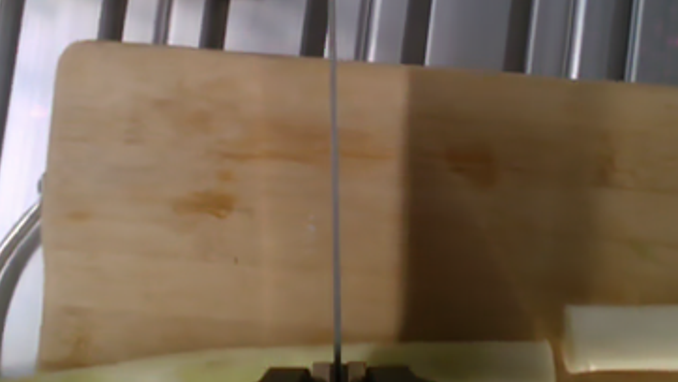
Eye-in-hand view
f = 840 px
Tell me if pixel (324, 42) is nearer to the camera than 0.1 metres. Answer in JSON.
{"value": false}
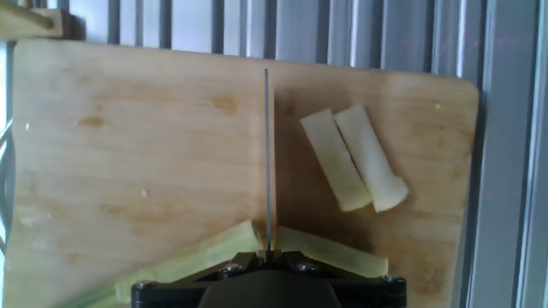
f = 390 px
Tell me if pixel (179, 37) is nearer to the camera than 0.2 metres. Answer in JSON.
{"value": false}
